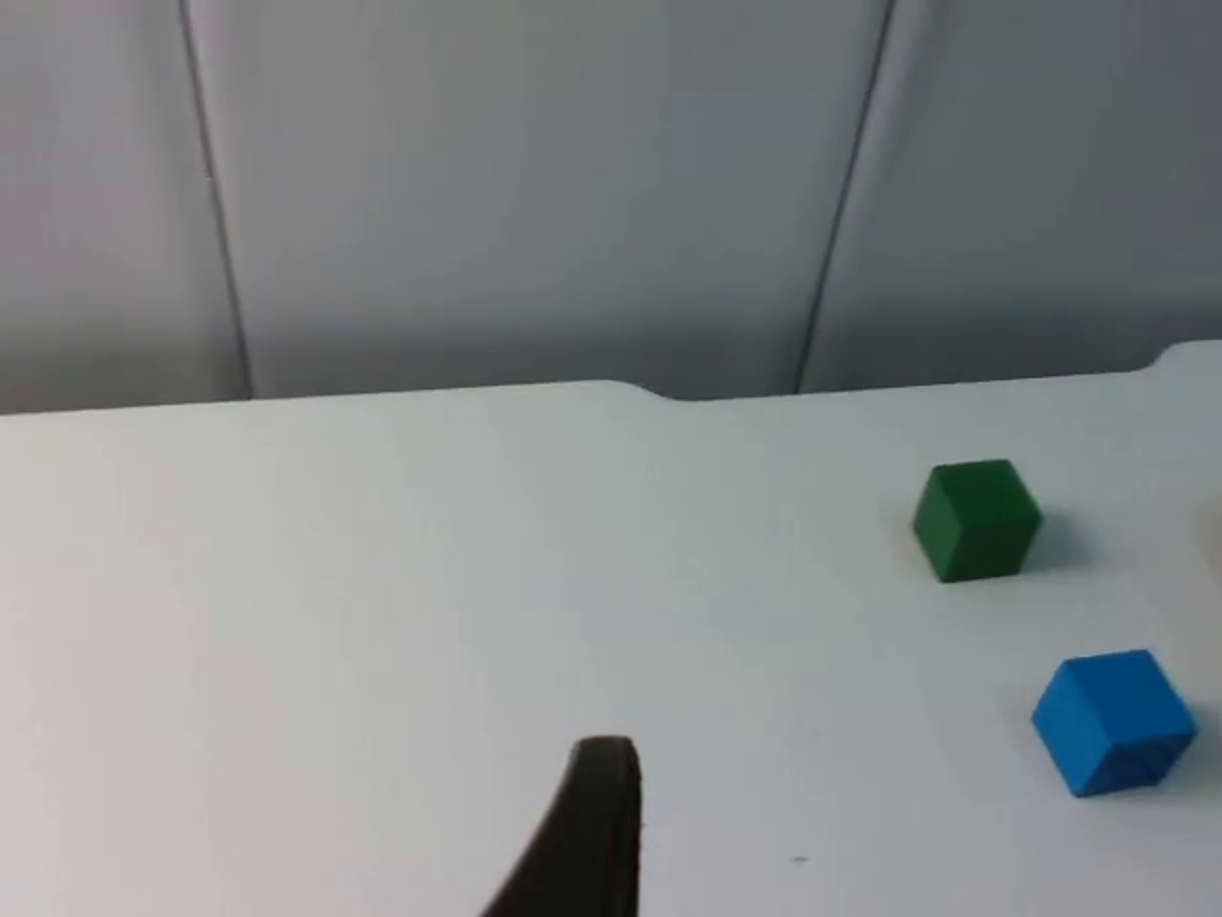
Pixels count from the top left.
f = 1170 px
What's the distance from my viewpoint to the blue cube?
I'd estimate 0.569 meters.
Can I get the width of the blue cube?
My estimate is 0.067 meters.
